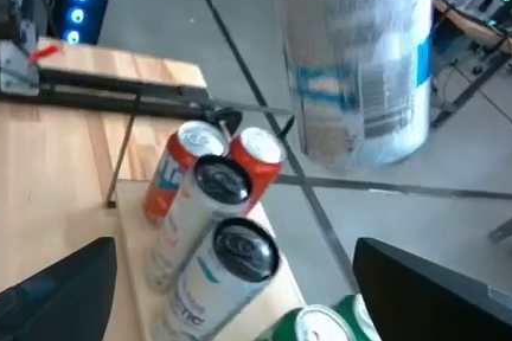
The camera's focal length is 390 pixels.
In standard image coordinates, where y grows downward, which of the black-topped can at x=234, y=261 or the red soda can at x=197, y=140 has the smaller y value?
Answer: the red soda can
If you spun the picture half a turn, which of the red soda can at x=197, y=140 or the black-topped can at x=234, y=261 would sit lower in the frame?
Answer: the red soda can
